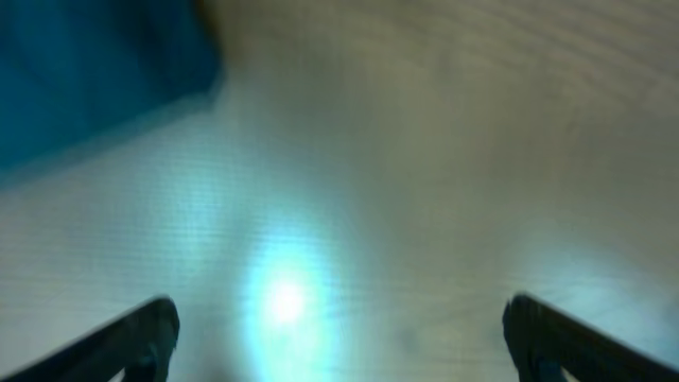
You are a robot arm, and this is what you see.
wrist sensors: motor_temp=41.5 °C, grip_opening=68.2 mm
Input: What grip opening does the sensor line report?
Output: 68.2 mm
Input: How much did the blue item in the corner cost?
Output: Can't tell from the photo.
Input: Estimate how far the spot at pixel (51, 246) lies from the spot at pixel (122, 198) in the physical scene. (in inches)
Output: 2.1 in
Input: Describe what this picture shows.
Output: A blurry view of a shiny brownish-grey surface with bright glare, a dark blue item at the upper left, and two black gripper fingers at the bottom edges.
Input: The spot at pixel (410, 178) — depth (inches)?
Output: 10.0 in
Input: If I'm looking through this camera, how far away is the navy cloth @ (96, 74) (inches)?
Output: 7.0 in
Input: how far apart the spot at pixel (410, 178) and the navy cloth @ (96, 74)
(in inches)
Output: 7.9 in
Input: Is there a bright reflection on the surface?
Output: Yes, there is.
